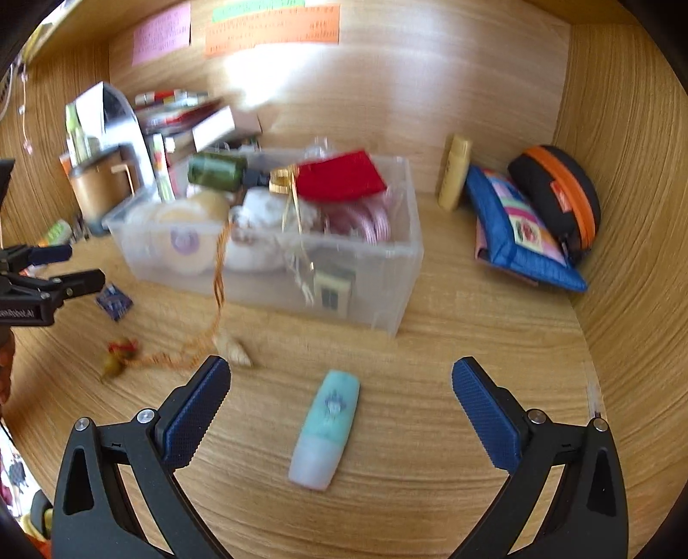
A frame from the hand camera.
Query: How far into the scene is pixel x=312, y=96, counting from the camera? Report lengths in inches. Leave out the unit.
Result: 11.6
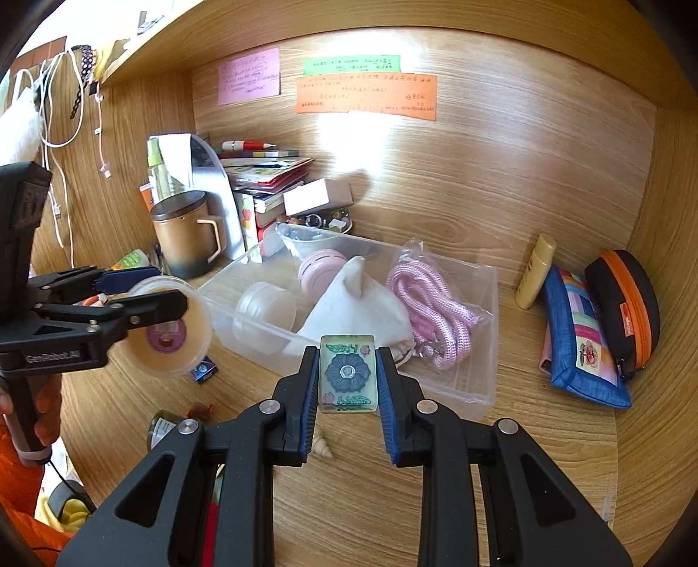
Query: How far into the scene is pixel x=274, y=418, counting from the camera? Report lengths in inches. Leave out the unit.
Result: 2.7
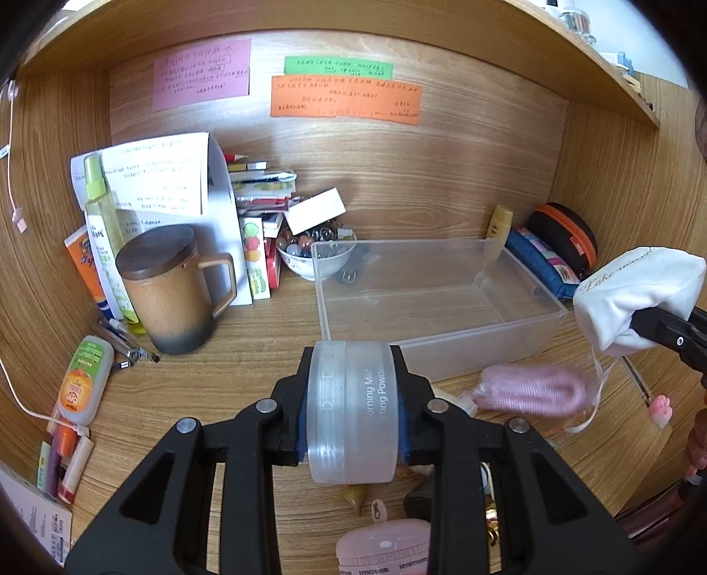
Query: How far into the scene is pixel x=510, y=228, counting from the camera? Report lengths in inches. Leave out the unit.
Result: 16.1
